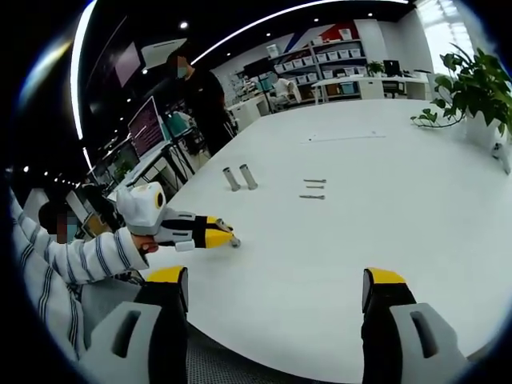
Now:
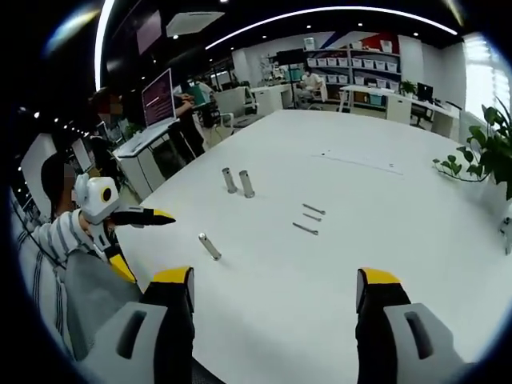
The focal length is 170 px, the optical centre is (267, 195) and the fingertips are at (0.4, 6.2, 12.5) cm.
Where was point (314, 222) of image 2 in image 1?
[318, 190]
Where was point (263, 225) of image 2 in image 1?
[272, 205]
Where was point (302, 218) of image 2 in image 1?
[306, 190]
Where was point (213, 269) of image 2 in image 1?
[233, 258]
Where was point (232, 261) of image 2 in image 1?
[250, 244]
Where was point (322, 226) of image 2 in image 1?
[326, 191]
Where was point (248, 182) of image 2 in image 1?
[249, 175]
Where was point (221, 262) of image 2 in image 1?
[240, 248]
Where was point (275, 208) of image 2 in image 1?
[279, 189]
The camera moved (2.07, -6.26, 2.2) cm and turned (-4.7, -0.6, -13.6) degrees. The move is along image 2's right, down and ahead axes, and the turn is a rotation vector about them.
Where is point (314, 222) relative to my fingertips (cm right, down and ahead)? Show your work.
Same point in image 1: (318, 190)
Lens distortion: small
Corrected for the turn = (318, 190) rotated by (4.7, 0.6, 13.6) degrees = (321, 189)
Disparity in y = 189 - 222 = -33 px
Pixels from centre = 189 - 195 = -6 px
Depth = (focal length · move down - pixels from centre · move ahead) / disparity = (170 · (-6.26) - (-6) · 2.2) / (-33) = (-1064.2 - (-13.2)) / (-33) = -1051 / (-33) = 31.8 cm
Right of the camera ≈ 9.2 cm
Down from the camera ≈ 5.2 cm
Offset = (right, down, depth) - fingertips = (9.2, 5.2, 31.8) - (0.4, 6.2, 12.5) = (8.8, -1.0, 19.3) cm
Would closing now pinch that exact spot? no
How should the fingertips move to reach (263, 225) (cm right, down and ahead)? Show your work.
Same point in image 1: (272, 205)
Lens distortion: small
Corrected for the turn = (272, 205) rotated by (4.7, 0.6, 13.6) degrees = (273, 192)
Disparity in y = 192 - 225 = -33 px
Pixels from centre = 192 - 195 = -3 px
Depth = (focal length · move down - pixels from centre · move ahead) / disparity = (170 · (-6.26) - (-3) · 2.2) / (-33) = (-1064.2 - (-6.6)) / (-33) = -1057.6 / (-33) = 32.0 cm
Right of the camera = (x - centre x) · depth / focal length = (263 - 267) · 32.0 / 170 = -0.8 cm
Down from the camera = (y - centre y) · depth / focal length = (225 - 195) · 32.0 / 170 = 5.6 cm
Offset = (right, down, depth) - fingertips = (-0.8, 5.6, 32.0) - (0.4, 6.2, 12.5) = (-1.2, -0.6, 19.5) cm
Would closing now pinch that exact spot? no
